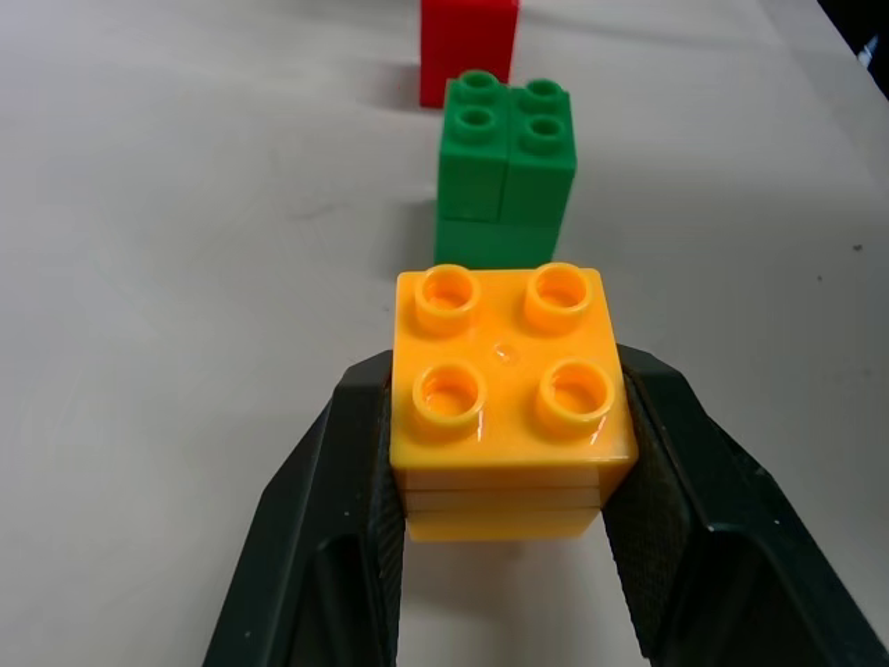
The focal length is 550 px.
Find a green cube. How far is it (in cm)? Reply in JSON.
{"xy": [474, 149], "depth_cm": 11.9}
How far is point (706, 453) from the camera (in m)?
0.065
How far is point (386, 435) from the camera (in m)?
0.074
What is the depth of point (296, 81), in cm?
20.2
